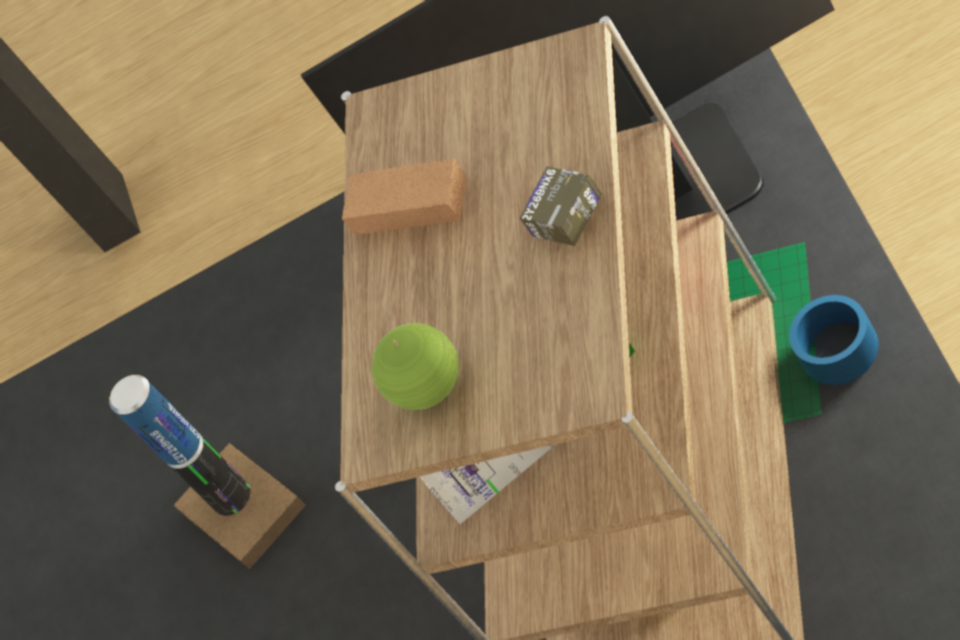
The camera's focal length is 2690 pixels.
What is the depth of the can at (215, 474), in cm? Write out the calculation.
Actual size ≈ 5.2 cm
Edge pixels: (197, 493), (227, 463)
Size in pixels = √((227 − 197)² + (493 − 463)²) = 42 px
Depth = focal length × actual size ÷ size in pixels = 2690 × 5.2 ÷ 42 = 333.0 cm
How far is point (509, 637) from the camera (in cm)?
286.7
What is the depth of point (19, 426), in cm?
359.3
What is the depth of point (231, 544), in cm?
330.9
